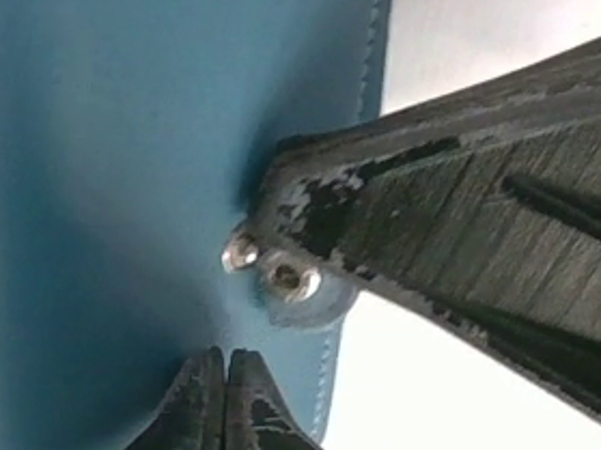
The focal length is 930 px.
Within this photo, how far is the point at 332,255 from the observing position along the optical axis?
0.139m

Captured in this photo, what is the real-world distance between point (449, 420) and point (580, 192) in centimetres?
13.4

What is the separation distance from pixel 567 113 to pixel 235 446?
6.2 centimetres

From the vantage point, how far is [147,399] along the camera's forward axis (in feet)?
0.468

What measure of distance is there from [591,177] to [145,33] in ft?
0.208

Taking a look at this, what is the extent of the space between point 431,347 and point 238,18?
0.123m

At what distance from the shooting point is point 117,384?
0.450 ft

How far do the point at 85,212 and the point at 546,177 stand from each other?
0.063m

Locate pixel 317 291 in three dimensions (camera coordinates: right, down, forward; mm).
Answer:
(2, 11, 152)

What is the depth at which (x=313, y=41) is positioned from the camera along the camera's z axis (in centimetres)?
14.2

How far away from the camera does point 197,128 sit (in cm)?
13.2

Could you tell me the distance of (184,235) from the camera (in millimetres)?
137

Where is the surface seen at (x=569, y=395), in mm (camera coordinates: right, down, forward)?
(39, 25, 138)

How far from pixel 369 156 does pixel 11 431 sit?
0.064 metres

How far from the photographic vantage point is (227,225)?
143 mm

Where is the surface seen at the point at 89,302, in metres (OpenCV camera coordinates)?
(-0.030, 0.011, 0.128)

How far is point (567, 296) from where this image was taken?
0.453ft

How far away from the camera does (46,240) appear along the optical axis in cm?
12.0
